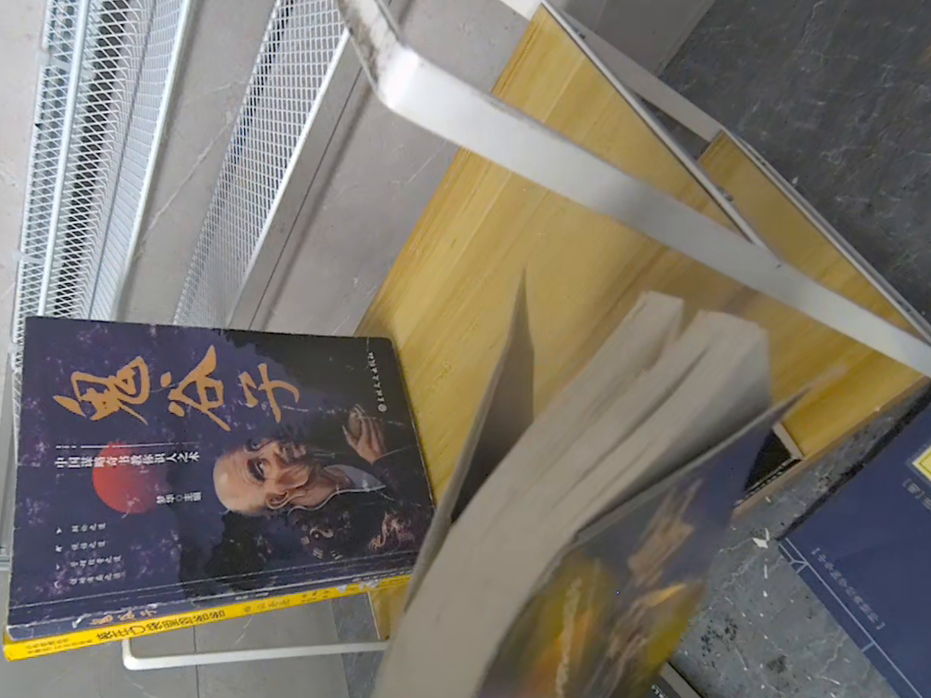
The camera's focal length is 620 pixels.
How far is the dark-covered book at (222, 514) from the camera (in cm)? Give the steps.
Actual size ≈ 15.3 cm
Edges: (216, 616), (233, 329)
Size in the image = sqrt((233 - 216)^2 + (616 - 329)^2) = 288 px
Distance from the camera = focal length * actual size / size in the image = 620 * 15.3 / 288 = 32.9 cm
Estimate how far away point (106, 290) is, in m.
0.562
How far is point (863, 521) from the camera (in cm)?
34.8
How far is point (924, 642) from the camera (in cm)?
32.1
